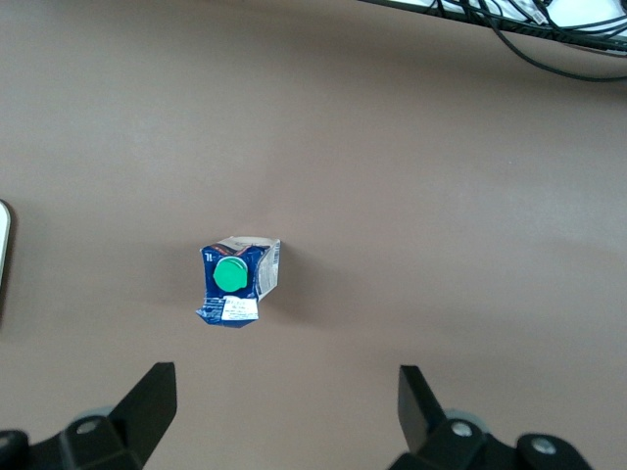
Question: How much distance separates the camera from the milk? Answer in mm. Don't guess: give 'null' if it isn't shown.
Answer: 365 mm from the camera.

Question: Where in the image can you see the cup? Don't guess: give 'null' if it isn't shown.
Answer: null

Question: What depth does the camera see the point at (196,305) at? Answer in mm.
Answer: Roughly 568 mm.

